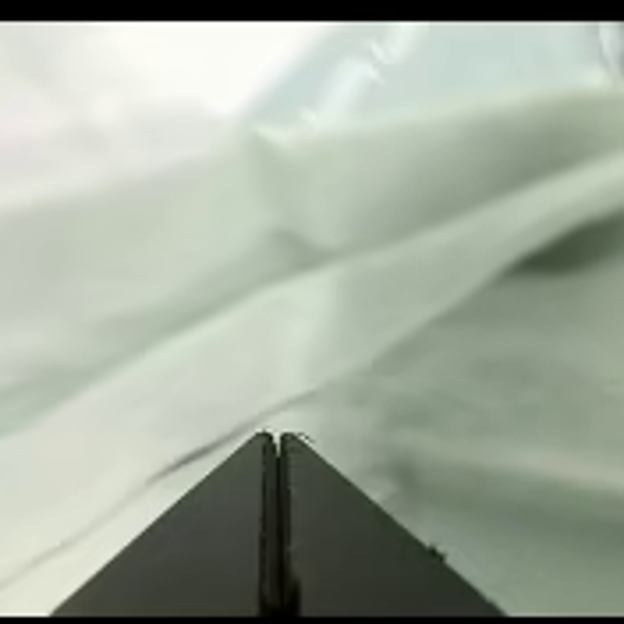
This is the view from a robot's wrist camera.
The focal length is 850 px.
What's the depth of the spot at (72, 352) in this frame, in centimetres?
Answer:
About 23.8 centimetres.
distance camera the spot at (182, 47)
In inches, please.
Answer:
Looks like 9.1 inches.
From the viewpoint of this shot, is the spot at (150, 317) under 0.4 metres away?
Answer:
yes
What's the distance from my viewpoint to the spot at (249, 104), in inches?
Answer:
It's about 10.1 inches away.
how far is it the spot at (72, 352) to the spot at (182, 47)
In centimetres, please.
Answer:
Just about 9.0 centimetres.
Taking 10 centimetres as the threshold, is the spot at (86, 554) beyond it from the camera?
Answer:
yes
